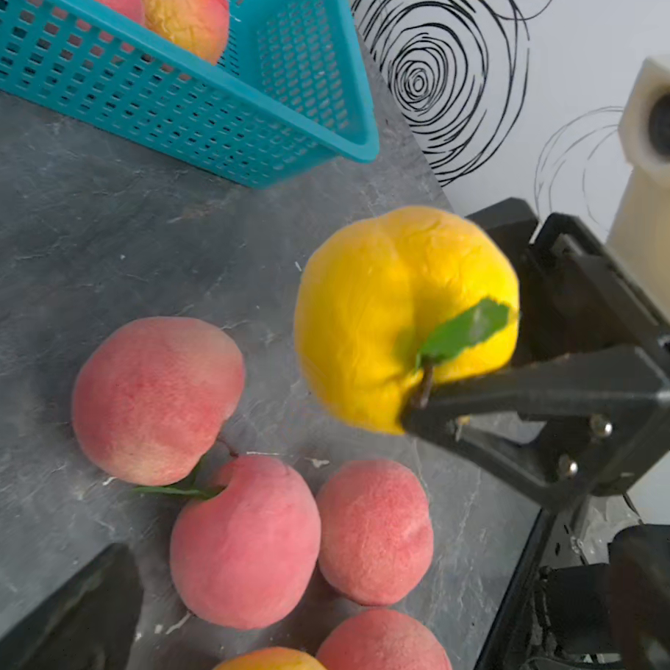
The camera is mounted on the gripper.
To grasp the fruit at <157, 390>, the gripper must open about 0.07 m.
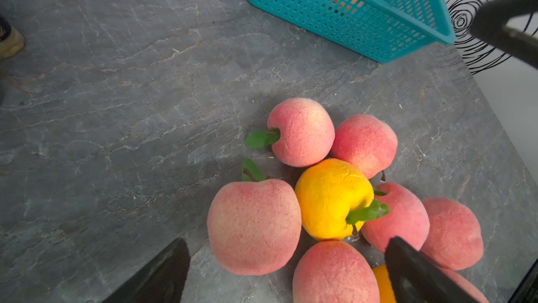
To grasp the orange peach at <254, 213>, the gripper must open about 0.07 m.
